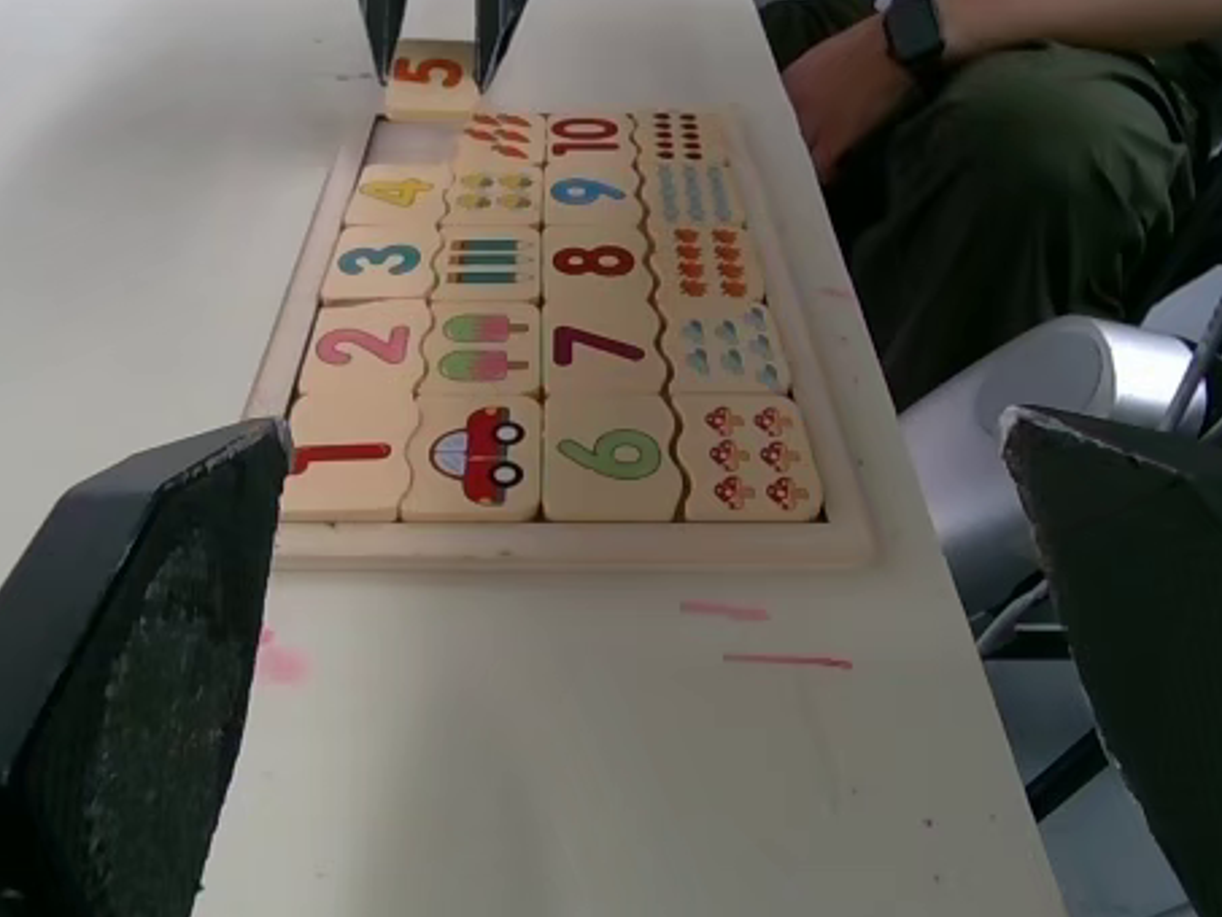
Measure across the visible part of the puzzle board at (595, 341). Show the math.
Real size ≈ 13.0 cm
Edges: (271, 341), (807, 341)
Apparent size = 807 - 271 = 536 px
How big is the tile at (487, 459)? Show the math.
Real size ≈ 2.7 cm
Edges: (411, 459), (540, 459)
Apparent size = 540 - 411 = 129 px
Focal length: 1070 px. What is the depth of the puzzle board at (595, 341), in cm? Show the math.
Distance = focal length · real size / apparent size = 1070 · 13.0 / 536 = 26.0 cm
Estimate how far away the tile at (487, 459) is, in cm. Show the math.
Distance = focal length · real size / apparent size = 1070 · 2.7 / 129 = 22.4 cm
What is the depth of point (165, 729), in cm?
7.1
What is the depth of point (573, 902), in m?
0.154
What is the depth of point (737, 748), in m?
0.174
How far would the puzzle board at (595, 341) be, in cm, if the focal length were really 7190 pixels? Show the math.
Distance = focal length · real size / apparent size = 7190 · 13.0 / 536 = 174.4 cm
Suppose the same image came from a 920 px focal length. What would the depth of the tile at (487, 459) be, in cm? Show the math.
Distance = focal length · real size / apparent size = 920 · 2.7 / 129 = 19.3 cm
